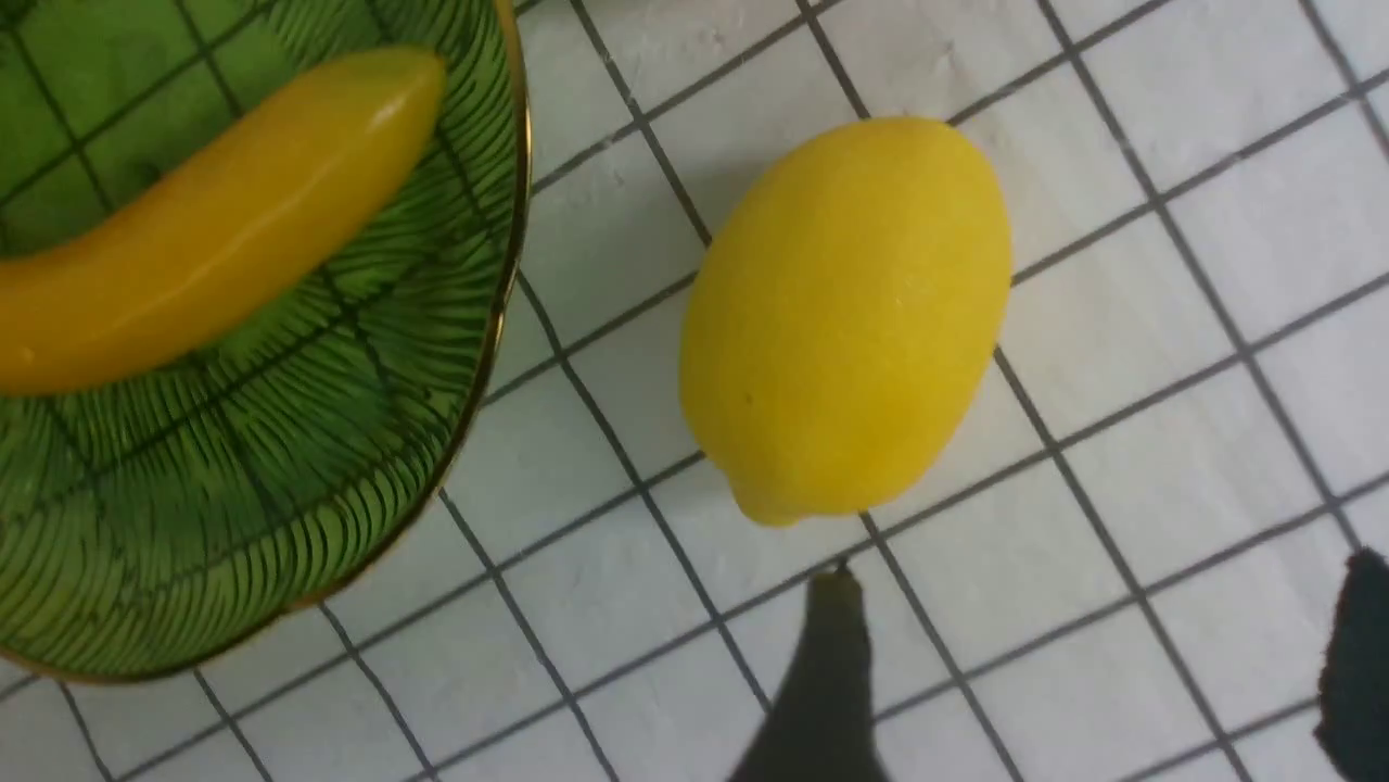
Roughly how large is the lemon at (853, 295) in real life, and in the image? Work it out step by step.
True size: about 8.9 cm
Edges: (751, 518), (933, 122)
Size in pixels = sqrt((933 - 751)^2 + (518 - 122)^2) = 436 px
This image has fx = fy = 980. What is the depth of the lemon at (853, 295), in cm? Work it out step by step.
Depth = focal length * true size / size in pixels = 980 * 8.9 / 436 = 20.0 cm
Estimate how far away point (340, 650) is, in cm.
28.1
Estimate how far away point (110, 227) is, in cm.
24.2
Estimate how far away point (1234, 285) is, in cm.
22.5
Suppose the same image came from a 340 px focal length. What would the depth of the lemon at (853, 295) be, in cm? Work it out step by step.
Depth = focal length * true size / size in pixels = 340 * 8.9 / 436 = 6.9 cm
